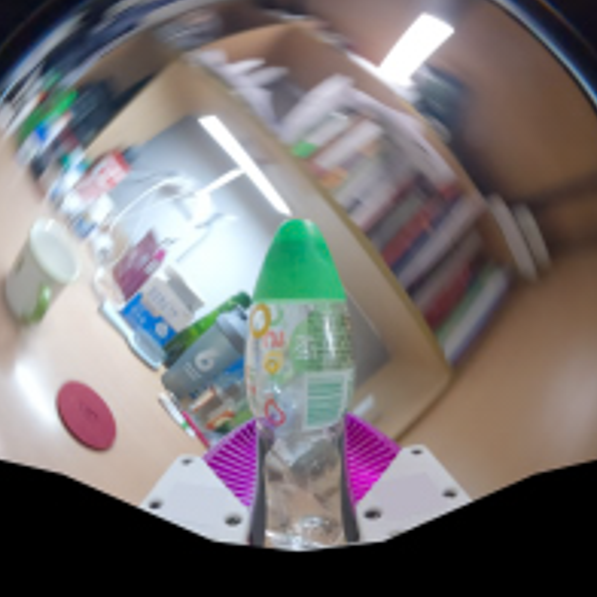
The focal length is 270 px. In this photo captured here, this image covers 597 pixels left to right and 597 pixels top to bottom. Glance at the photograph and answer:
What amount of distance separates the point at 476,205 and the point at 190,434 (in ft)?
2.471

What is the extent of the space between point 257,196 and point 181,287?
1.380 ft

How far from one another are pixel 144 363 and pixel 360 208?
0.520 m

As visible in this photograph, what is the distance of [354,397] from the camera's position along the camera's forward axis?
0.692m

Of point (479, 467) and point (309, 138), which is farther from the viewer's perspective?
point (309, 138)

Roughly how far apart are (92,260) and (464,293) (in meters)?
0.880

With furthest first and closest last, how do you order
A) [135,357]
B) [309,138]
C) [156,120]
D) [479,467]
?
1. [156,120]
2. [309,138]
3. [135,357]
4. [479,467]

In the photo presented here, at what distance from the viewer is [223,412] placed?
45.7cm

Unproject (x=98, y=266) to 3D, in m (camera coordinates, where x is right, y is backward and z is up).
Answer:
(-0.463, -0.487, 0.080)

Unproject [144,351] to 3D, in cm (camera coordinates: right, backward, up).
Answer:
(-30.1, -45.3, -10.1)

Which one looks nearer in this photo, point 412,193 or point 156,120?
point 412,193

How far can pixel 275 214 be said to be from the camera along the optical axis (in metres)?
0.796

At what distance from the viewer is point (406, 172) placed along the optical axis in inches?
20.11

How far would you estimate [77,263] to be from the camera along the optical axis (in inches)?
9.81

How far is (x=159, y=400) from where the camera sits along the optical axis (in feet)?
1.309

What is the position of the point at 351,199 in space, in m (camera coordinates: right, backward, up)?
(0.103, -0.489, 0.194)

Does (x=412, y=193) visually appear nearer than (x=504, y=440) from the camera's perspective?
No

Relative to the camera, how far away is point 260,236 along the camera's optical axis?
787mm

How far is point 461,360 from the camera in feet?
1.569

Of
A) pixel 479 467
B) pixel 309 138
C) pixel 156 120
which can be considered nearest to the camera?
pixel 479 467

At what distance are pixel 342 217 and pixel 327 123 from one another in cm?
25.0

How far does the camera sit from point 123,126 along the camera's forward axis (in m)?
0.475

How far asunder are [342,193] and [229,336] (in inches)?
13.51
